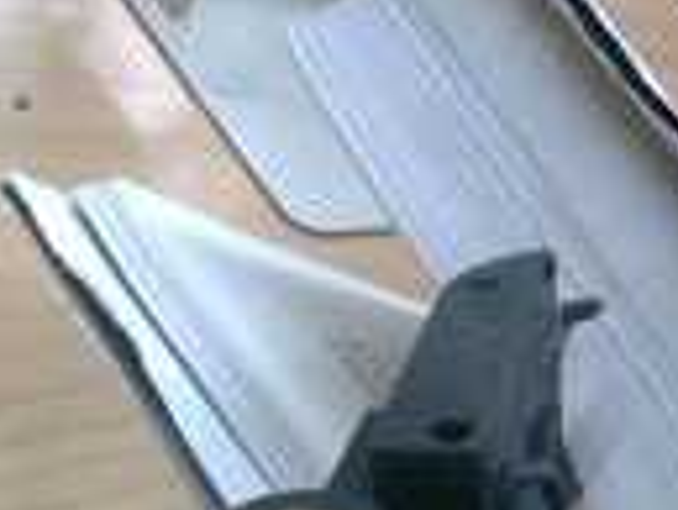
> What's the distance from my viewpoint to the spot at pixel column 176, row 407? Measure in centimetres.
Its depth is about 12.2 centimetres.
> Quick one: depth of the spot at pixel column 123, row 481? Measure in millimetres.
The spot at pixel column 123, row 481 sits about 241 millimetres away.
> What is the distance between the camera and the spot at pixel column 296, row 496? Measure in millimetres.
The depth is 74 millimetres.
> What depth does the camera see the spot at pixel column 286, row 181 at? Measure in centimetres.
Approximately 33.4 centimetres.
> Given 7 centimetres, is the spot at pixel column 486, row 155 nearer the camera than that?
no
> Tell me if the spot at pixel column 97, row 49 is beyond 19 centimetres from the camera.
yes
